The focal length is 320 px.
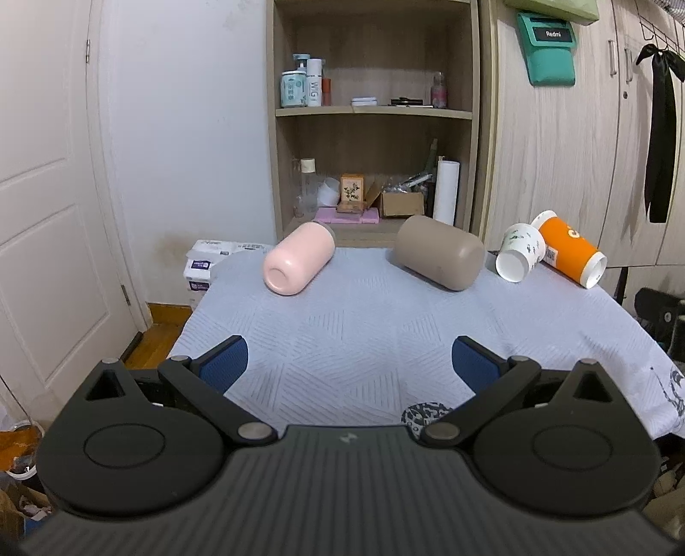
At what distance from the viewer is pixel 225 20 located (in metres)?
0.825

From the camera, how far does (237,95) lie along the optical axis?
37.66 inches

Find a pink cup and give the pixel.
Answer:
(298, 265)

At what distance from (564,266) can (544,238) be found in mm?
56

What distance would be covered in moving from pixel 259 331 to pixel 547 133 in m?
0.716

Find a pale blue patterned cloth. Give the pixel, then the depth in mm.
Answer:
[364,325], 336 mm

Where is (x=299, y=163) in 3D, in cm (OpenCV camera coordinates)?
(-13.3, -28.9, 87.3)

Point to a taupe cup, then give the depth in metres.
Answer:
(439, 252), 0.378 metres

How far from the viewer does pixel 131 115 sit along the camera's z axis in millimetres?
968

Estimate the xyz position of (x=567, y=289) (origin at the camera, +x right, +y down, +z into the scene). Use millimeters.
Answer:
(329, 36, 391)

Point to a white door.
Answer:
(43, 192)

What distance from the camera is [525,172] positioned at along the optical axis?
630 millimetres

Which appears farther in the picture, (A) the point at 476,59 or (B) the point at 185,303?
(B) the point at 185,303

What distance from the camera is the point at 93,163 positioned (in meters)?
0.942

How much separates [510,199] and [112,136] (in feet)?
4.790

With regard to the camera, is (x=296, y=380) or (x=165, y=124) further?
(x=165, y=124)

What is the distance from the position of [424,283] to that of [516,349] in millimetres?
155

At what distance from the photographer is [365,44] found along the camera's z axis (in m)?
0.801

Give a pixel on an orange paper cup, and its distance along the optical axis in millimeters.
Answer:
(570, 249), 404 millimeters

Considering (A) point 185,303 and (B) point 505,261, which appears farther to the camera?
(A) point 185,303

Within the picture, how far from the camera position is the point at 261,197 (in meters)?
1.124

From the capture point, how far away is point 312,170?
866 millimetres
